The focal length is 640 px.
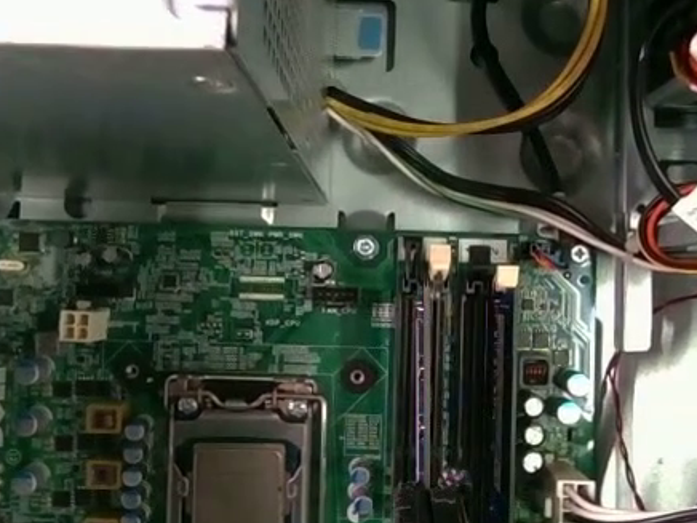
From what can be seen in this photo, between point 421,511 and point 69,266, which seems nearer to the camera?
point 421,511

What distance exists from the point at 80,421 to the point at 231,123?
0.148 metres

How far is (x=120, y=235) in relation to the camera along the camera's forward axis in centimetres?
21.7

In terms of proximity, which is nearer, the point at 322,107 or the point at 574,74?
the point at 574,74

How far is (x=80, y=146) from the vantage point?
0.135 metres

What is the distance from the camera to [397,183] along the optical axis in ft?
0.735

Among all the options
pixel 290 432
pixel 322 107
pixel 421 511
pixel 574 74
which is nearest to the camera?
pixel 421 511

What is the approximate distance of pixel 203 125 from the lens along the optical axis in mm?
112

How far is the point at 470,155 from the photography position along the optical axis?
0.223 metres

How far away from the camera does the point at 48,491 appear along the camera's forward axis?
215 millimetres

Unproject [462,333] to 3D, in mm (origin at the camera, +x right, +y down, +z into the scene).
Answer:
(37, 23, 205)

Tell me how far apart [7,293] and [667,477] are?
0.238 m

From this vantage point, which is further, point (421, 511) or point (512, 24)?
point (512, 24)

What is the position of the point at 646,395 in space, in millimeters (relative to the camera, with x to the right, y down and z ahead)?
(108, 49, 222)

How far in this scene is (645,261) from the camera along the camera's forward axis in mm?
198

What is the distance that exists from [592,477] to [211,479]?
12.5 centimetres

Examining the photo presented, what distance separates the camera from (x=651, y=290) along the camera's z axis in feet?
0.706

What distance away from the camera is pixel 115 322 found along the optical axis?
0.217 m

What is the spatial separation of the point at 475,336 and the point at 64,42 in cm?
15.6

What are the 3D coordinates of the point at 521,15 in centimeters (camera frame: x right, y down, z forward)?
(6.3, -8.9, 22.5)

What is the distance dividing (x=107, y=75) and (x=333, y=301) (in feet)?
0.446

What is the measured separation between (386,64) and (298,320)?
0.315ft

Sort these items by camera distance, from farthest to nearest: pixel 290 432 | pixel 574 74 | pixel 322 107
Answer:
pixel 290 432 > pixel 322 107 > pixel 574 74
